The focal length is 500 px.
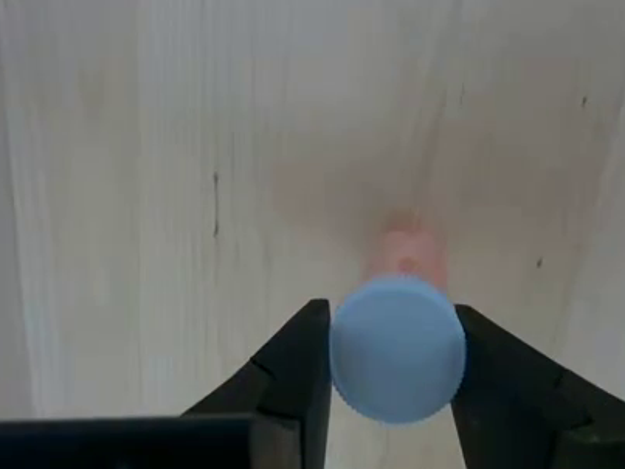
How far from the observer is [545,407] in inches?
2.38

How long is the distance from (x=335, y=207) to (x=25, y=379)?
0.147 meters

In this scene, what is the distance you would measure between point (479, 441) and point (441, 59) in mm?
100

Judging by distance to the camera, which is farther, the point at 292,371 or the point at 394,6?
the point at 394,6

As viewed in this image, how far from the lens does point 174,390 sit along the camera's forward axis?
0.191 metres

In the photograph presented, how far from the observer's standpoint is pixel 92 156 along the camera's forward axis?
17.1 cm

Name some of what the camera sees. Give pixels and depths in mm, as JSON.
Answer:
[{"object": "white cap", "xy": [393, 345], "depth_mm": 89}]

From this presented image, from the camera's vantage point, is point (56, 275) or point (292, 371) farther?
point (56, 275)

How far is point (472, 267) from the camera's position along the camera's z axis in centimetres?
15.0

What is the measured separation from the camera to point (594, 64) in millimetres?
127

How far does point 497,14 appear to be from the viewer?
0.425ft

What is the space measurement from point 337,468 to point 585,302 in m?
0.106

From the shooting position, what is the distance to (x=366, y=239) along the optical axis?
15.6cm

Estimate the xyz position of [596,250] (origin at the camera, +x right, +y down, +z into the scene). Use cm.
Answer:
(8.3, 0.5, 14.0)

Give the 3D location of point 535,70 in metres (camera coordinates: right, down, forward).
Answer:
(0.060, -0.044, 0.131)

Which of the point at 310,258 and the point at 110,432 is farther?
the point at 310,258

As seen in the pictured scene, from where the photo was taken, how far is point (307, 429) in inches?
2.56

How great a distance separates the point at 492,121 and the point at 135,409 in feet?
0.545
